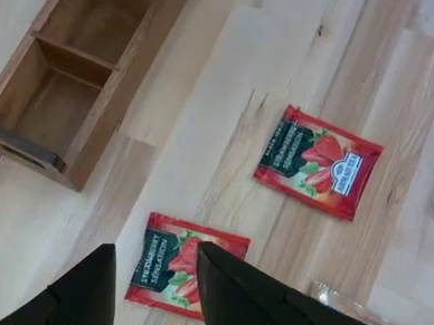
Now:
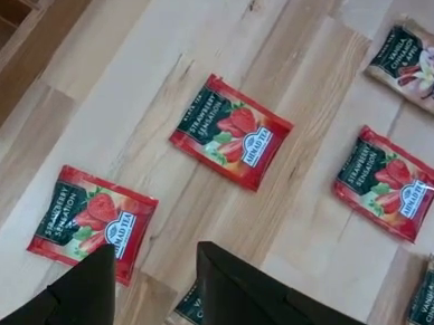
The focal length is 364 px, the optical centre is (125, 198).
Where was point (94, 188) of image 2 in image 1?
[184, 232]
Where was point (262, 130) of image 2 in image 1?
[350, 156]
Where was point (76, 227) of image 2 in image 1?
[171, 272]
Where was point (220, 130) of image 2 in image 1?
[306, 160]
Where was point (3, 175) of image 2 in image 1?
[95, 227]
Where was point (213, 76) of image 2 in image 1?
[290, 107]
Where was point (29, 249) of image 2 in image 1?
[127, 298]
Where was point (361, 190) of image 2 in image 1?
out of view
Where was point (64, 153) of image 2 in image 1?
[150, 200]
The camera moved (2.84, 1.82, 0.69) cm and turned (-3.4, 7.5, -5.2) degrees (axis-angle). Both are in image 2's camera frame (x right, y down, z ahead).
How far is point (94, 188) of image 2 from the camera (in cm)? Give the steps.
Same point in image 1: (184, 232)
Lens distortion: small
Corrected for the turn = (184, 232) rotated by (3.4, -7.5, 5.2) degrees = (133, 213)
Disparity in x = 133 − 94 = 39 px
Pixels from centre = 133 − 125 = 8 px
Depth = (focal length × move right − pixels from centre × move ahead) ÷ disparity = (364 × 2.84 − 8 × 0.69) ÷ 39 = (1033.76 − 5.52) ÷ 39 = 1028.24 ÷ 39 = 26.4 cm
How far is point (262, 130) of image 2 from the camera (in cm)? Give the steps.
Same point in image 1: (350, 156)
Lens distortion: small
Corrected for the turn = (350, 156) rotated by (3.4, -7.5, 5.2) degrees = (294, 155)
Disparity in x = 294 − 262 = 32 px
Pixels from centre = 294 − 125 = 169 px
Depth = (focal length × move right − pixels from centre × move ahead) ÷ disparity = (364 × 2.84 − 169 × 0.69) ÷ 32 = (1033.76 − 116.61) ÷ 32 = 917.15 ÷ 32 = 28.7 cm
